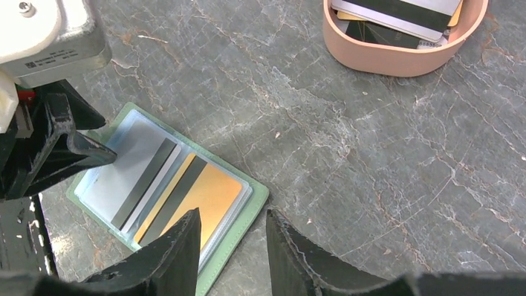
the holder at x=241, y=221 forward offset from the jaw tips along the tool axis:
0.049m
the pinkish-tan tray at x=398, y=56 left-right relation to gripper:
right
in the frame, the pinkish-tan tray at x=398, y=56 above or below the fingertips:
above
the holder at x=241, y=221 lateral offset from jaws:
right by 0.005m
